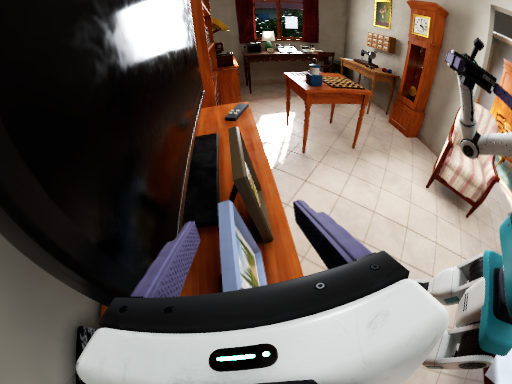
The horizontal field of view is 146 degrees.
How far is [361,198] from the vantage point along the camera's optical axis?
5.124 feet

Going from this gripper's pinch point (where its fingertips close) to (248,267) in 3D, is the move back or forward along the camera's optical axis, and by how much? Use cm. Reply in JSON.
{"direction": "forward", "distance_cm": 8.7}

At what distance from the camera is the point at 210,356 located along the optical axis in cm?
4.2

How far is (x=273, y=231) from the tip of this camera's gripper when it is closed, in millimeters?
231

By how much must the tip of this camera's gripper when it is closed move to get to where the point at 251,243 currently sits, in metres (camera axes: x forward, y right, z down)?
(0.144, 0.003, 0.061)

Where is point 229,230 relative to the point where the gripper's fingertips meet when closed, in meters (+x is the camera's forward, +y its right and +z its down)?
(0.033, -0.021, 0.015)

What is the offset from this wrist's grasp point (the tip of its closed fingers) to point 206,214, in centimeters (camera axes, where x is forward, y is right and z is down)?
(23.9, -10.1, 2.0)

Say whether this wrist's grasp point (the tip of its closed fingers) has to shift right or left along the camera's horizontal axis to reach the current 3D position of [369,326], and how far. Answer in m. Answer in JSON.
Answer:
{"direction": "right", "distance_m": 0.043}

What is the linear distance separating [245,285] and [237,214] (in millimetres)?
102

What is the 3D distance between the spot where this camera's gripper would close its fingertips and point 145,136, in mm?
159

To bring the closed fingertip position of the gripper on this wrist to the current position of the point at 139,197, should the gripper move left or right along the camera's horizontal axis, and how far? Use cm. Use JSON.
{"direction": "left", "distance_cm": 11.2}

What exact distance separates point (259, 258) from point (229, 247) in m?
0.166

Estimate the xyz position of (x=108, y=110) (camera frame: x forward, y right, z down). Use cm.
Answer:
(13.5, -13.1, -7.2)

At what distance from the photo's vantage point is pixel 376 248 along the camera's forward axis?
1.229 metres

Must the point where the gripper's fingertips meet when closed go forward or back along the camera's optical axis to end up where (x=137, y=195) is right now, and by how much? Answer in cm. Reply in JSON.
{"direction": "back", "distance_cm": 2.2}

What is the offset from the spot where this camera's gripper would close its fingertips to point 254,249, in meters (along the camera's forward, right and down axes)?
(0.161, 0.008, 0.077)

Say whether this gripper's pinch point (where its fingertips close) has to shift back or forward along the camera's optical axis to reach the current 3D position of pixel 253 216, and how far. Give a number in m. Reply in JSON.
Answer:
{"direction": "forward", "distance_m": 0.126}

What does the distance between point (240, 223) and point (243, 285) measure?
0.097m

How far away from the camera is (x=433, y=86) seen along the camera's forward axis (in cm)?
167.7

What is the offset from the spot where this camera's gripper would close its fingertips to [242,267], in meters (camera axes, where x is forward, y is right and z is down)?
(0.055, -0.008, 0.072)
